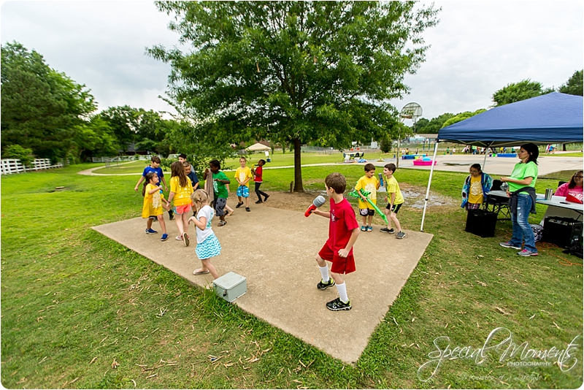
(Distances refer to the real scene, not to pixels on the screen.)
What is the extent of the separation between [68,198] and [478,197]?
14.1m

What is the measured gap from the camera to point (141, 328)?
2.50m

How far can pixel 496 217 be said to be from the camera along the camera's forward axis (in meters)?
4.70

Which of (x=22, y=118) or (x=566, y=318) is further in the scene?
(x=22, y=118)

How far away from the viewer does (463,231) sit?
518 centimetres

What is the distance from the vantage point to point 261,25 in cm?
754

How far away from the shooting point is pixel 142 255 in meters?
4.05

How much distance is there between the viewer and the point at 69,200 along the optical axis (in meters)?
9.20

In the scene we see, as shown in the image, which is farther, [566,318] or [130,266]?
[130,266]

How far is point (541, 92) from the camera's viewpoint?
43625mm

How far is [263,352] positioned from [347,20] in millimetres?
9099

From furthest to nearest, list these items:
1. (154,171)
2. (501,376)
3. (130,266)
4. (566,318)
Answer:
(154,171) → (130,266) → (566,318) → (501,376)

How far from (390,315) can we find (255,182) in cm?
609

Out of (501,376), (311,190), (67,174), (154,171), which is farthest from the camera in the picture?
(67,174)

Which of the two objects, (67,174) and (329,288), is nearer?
(329,288)

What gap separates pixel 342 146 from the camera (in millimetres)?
7953

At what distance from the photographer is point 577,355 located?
2062 millimetres

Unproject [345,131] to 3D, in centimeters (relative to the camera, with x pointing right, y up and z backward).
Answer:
(172, 204, -739)

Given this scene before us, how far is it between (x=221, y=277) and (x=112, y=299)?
1488 mm

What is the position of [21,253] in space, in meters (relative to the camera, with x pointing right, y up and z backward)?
(-5.11, -1.11, -4.37)

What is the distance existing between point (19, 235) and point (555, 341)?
930 centimetres

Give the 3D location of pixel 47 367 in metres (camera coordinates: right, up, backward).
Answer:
(-2.16, -1.52, -2.04)

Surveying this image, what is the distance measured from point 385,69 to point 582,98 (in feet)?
13.8
